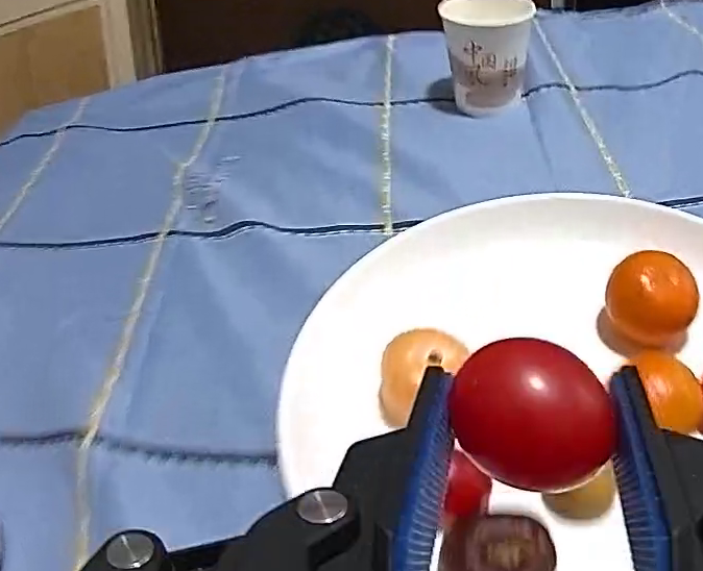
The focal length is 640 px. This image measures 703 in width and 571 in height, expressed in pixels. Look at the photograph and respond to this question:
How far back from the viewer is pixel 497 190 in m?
0.410

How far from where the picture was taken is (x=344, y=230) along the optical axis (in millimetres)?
399

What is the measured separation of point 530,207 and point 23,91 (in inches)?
49.24

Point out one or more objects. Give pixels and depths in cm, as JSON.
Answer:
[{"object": "white plate", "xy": [352, 336], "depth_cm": 29.6}, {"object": "dark fruit", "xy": [498, 562], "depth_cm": 20.3}, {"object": "blue tablecloth", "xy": [143, 210], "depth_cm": 44.6}, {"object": "paper cup", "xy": [487, 54], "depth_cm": 43.8}, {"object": "red tomato", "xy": [534, 414], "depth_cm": 10.2}]

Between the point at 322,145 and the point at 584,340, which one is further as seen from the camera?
the point at 322,145

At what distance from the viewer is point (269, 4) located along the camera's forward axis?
3.943 feet

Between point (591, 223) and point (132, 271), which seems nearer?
point (591, 223)

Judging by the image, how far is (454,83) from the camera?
0.479m

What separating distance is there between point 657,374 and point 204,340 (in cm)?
23.2

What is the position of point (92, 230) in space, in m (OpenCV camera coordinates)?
(-0.191, -0.035, 0.439)

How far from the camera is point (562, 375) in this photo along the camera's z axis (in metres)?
0.105

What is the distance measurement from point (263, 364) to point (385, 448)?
0.780 ft

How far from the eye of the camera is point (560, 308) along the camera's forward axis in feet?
1.016

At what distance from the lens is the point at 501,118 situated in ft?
1.559

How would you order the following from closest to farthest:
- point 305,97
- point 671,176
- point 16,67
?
point 671,176 → point 305,97 → point 16,67

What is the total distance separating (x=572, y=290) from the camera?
1.036 feet

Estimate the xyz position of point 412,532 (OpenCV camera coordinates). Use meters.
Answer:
(0.006, 0.032, 0.078)

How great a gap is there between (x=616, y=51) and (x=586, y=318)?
353mm
